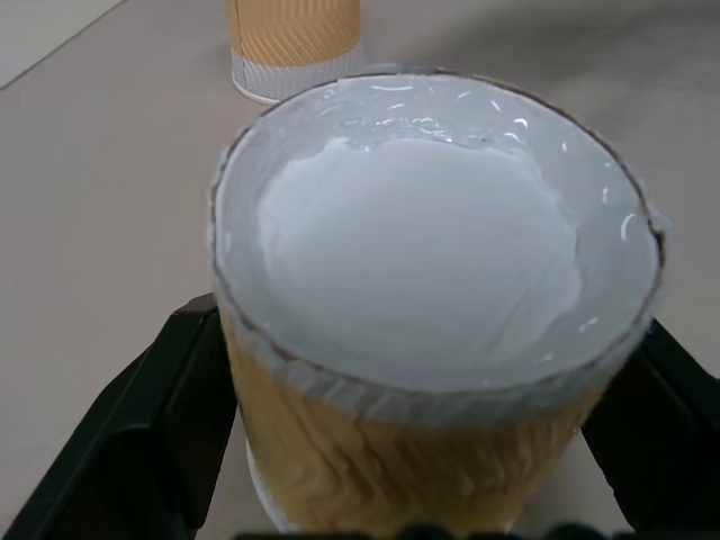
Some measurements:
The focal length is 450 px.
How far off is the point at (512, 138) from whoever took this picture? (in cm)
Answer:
7.0 cm
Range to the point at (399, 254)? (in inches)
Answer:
2.5 in
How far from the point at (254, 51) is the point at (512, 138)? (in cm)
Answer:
15.9 cm
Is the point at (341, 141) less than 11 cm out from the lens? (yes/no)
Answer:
Yes
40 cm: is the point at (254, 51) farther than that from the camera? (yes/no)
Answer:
No
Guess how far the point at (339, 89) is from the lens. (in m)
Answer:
0.074 m
